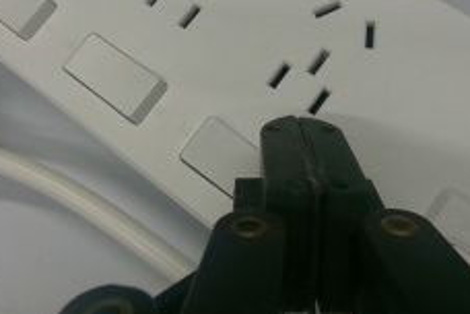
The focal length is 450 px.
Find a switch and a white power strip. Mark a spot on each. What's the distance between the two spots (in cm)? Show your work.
Switch: at (221, 153), depth ≈ 11.4 cm
White power strip: at (264, 27), depth ≈ 12.3 cm
Offset in the image plane ≈ 3.6 cm
Depth offset = 12.3 - 11.4 = 0.9 cm
Distance = √(offset in the image plane² + depth offset²) = √(3.6² + 0.9²) = 3.7 cm
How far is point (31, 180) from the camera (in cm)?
12.2
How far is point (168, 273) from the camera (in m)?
0.115
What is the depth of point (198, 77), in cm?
12.1
